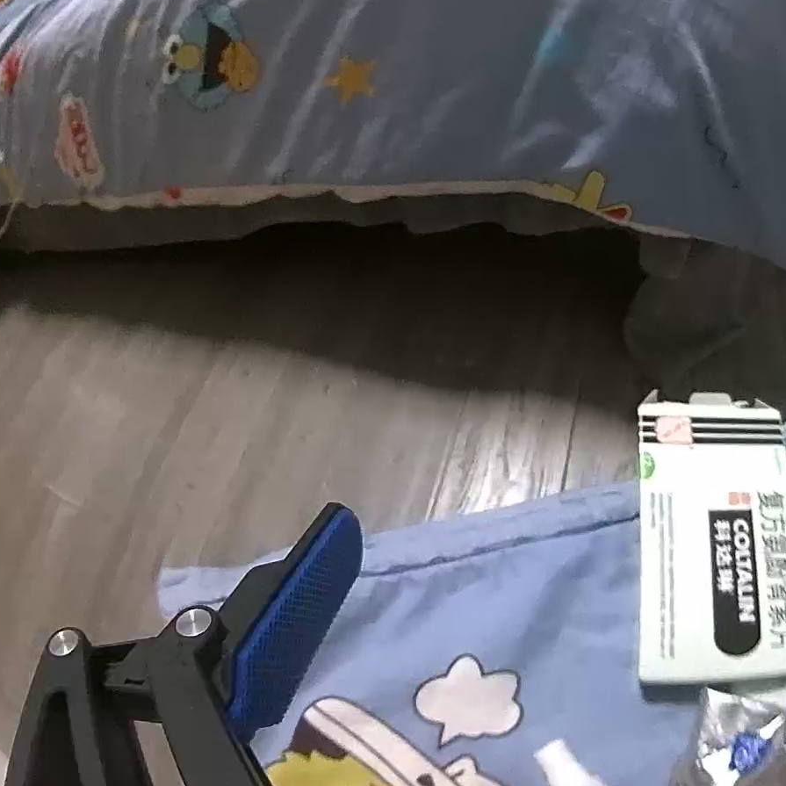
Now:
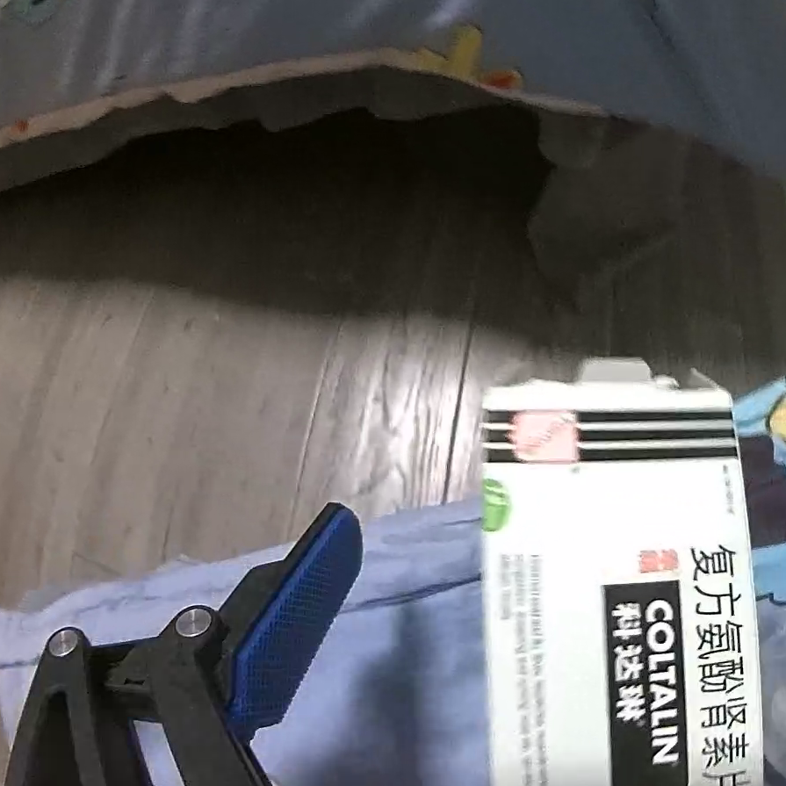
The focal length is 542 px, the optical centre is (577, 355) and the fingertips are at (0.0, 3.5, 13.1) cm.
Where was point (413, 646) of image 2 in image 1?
[587, 559]
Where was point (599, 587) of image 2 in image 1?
[706, 511]
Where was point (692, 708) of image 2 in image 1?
[762, 585]
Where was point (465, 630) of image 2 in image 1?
[620, 550]
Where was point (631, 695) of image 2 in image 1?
[726, 575]
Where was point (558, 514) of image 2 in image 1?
[682, 470]
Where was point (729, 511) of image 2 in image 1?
[779, 473]
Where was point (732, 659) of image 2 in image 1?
[785, 558]
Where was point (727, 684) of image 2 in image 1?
[782, 573]
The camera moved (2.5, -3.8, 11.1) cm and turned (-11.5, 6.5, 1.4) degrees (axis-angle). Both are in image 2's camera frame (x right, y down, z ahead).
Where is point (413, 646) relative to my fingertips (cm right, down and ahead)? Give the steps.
Same point in image 1: (587, 559)
Lens distortion: too large to triangulate
Depth by eye ≈ 13.1 cm
Right of the camera ≈ -4.6 cm
Down from the camera ≈ 8.2 cm
Offset = (right, down, depth) - fingertips = (-4.6, 8.2, 13.1) - (0.0, 3.5, 13.1) = (-4.6, 4.7, 0.0) cm
Between the fingers? no
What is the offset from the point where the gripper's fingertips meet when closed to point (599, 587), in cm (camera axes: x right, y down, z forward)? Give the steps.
Same point in image 1: (706, 511)
Lens distortion: small
Without the rotation = (706, 511) rotated by (11.5, -6.5, -1.4) degrees = (641, 394)
Shift in y = 394 - 587 = -193 px
Pixels from centre = 394 - 355 = 39 px
Depth = (focal length * move down - pixels from centre * move ahead) / shift = (542 * (-3.8) - 39 * 11.1) / (-193) = (-2059.6 - 432.9) / (-193) = -2492.5 / (-193) = 12.9 cm
Right of the camera ≈ 0.6 cm
Down from the camera ≈ 5.9 cm
Offset = (right, down, depth) - fingertips = (0.6, 5.9, 12.9) - (0.0, 3.5, 13.1) = (0.6, 2.4, -0.2) cm
Between the fingers? no
